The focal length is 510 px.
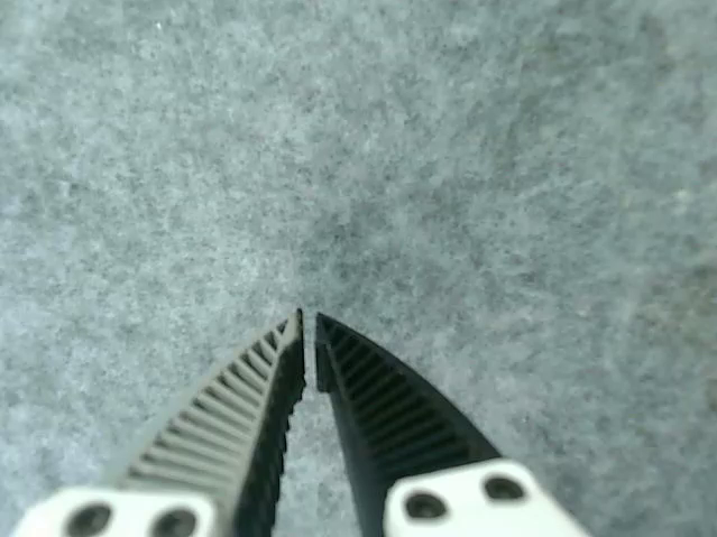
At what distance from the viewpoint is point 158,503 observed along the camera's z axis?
6.8 cm

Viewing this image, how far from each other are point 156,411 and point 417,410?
82 millimetres

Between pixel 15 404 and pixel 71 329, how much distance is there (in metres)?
0.028

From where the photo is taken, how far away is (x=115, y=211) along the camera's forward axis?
0.124 meters

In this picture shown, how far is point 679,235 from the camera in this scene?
0.412 ft

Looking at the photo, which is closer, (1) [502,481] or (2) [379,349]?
(1) [502,481]

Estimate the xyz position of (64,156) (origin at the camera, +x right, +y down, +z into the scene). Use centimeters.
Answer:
(-7.0, -2.7, 12.0)

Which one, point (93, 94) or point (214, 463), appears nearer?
point (214, 463)

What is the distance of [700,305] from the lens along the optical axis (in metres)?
0.130

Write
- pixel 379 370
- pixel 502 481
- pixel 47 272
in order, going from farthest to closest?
pixel 47 272 → pixel 379 370 → pixel 502 481

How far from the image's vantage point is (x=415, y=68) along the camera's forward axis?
0.115m

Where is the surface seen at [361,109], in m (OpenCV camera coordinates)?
(0.001, -0.037, 0.118)

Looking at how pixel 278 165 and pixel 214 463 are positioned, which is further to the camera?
pixel 278 165

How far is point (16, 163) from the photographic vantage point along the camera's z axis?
0.121m

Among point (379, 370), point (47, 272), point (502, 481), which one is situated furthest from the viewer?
point (47, 272)

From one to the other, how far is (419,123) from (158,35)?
62 millimetres

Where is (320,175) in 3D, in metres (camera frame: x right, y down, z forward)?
(-0.009, -0.022, 0.121)

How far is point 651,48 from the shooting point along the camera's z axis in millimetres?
115

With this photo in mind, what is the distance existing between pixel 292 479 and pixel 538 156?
0.355 ft

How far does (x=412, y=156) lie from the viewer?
0.120m

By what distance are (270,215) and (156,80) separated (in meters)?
0.040

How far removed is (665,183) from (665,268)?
2.1 centimetres

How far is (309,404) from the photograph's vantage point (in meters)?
0.137
